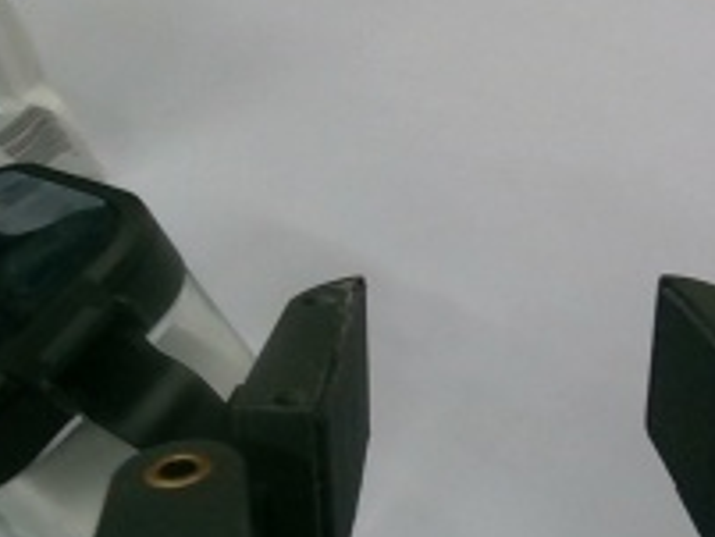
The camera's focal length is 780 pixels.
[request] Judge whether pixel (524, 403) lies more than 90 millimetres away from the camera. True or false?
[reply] true
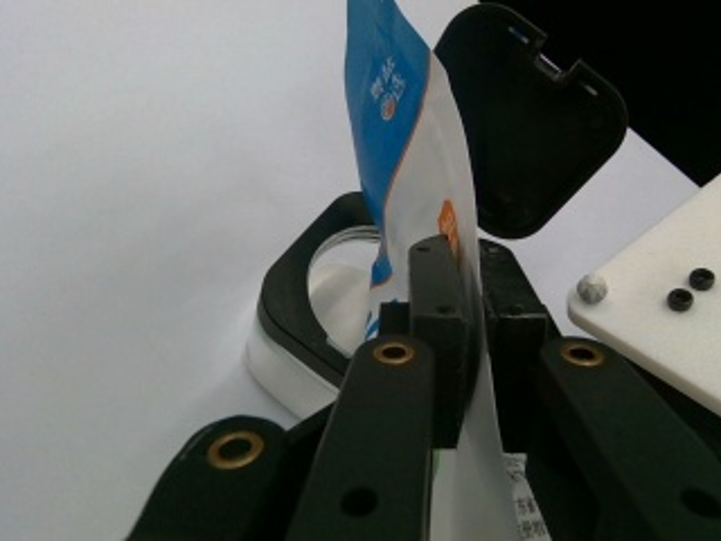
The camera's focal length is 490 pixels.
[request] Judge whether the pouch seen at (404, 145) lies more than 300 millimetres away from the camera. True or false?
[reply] false
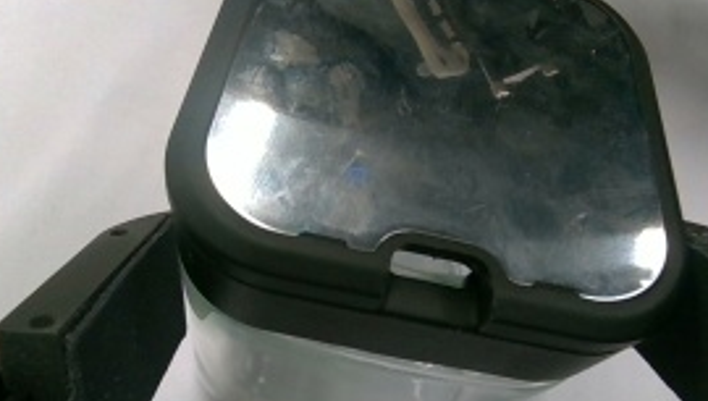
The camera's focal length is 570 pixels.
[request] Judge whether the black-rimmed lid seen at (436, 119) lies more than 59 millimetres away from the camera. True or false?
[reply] true
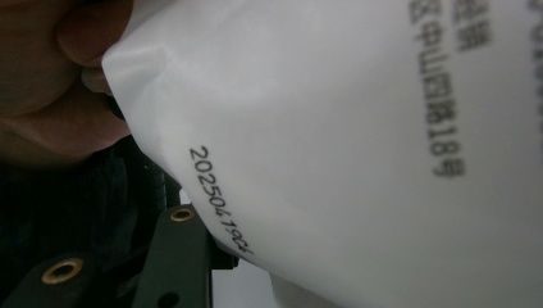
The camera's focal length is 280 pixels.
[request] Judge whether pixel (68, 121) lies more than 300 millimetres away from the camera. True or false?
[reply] false
